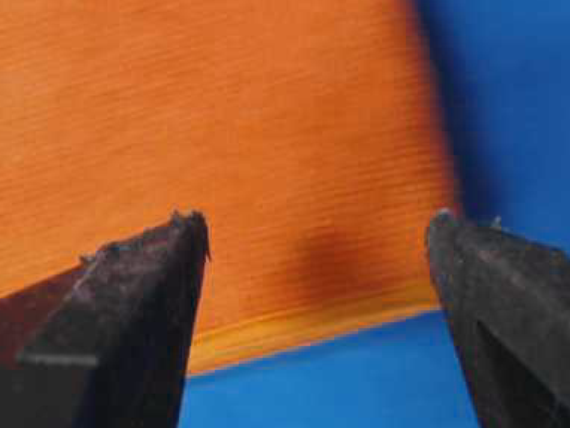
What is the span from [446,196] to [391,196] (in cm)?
1.2

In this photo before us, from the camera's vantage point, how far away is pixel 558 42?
206 mm

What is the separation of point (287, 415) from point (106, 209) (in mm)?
58

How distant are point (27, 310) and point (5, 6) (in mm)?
127

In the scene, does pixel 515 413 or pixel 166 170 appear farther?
pixel 166 170

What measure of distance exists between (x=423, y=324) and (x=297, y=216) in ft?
0.114

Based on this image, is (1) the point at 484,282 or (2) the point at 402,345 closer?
(1) the point at 484,282

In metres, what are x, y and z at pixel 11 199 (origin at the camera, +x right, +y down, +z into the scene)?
(-0.059, -0.003, 0.209)

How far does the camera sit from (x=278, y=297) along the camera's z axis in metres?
0.200

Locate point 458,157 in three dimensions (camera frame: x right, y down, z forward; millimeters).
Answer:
(37, -12, 207)

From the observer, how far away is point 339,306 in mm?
199

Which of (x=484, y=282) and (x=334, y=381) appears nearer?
(x=484, y=282)

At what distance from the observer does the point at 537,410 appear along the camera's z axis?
127 mm

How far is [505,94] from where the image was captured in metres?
0.207

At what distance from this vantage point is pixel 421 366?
8.06 inches

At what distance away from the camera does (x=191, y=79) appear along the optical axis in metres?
0.205

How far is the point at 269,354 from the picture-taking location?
0.202 m

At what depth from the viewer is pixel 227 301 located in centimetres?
20.1

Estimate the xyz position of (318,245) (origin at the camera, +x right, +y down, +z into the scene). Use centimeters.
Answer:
(0.7, 0.6, 20.0)

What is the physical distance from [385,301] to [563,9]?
0.239ft
